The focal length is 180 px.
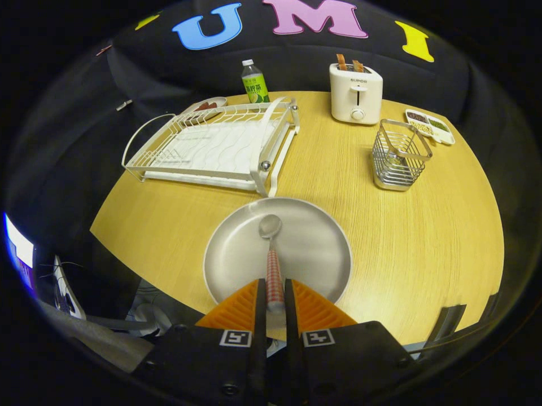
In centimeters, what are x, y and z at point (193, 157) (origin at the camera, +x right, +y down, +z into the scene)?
(-18.7, -12.7, 40.8)

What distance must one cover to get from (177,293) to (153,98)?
1.014 meters

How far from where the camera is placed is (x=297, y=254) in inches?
9.18

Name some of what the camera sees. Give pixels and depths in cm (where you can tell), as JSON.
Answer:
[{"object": "plate", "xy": [306, 247], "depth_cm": 23.4}, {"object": "dish rack", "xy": [216, 147], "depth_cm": 40.7}, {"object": "toaster", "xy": [356, 93], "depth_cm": 29.1}, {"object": "spoon", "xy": [272, 247]}, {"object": "table", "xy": [420, 254], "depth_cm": 19.0}, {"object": "small divided dish", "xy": [431, 124]}]

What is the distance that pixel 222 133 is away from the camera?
440mm

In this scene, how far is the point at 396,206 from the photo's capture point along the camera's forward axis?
9.55 inches

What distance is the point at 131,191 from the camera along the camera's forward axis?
0.425 m

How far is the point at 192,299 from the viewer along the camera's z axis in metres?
0.228

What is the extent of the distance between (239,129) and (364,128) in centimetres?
30.7

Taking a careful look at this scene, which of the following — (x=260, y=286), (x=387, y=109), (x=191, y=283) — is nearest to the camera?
(x=260, y=286)

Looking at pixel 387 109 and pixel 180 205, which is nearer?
pixel 180 205

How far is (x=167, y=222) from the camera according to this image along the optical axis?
32.3cm

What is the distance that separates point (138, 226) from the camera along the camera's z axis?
0.337 metres

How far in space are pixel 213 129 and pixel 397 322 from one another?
61.6 centimetres

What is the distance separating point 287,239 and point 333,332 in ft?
0.613

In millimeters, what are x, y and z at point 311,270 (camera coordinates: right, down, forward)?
(51, 98, 217)

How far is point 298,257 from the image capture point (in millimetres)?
230

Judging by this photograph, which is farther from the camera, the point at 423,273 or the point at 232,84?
the point at 232,84
